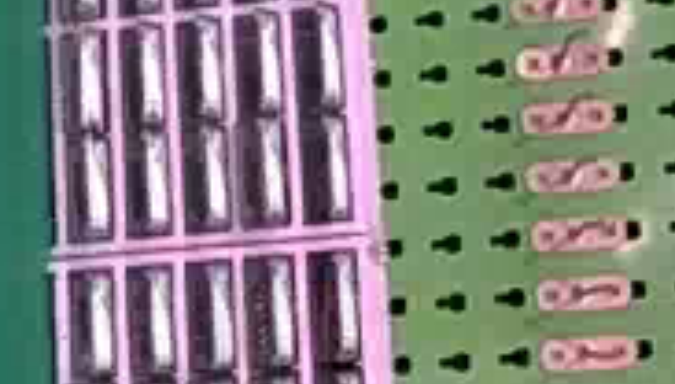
[request] From this vantage point, how far off is point <189, 179>?
[a] 0.558 m
[b] 0.797 m
[reply] a
[request] Determine whether point <488, 275> is located at a distance greater than 1 m from the camera.
[a] No
[b] Yes
[reply] a
[request] Tell me the distance from the camera to point <278, 297>.
[a] 0.527 m
[b] 0.263 m
[c] 0.066 m
[d] 0.131 m
[reply] a
[request] Judging by depth only, is point <201, 112> nearer to the viewer than point <477, 123>?
[a] No
[b] Yes
[reply] b
[request] If you measured straight from point <477, 123> to point <278, 297> with a ruler, what would you get?
[a] 0.126 m
[b] 0.061 m
[c] 0.261 m
[d] 0.543 m
[reply] c
[request] Which is farther out, point <566, 1> or point <326, 371>?
[a] point <326, 371>
[b] point <566, 1>
[reply] b
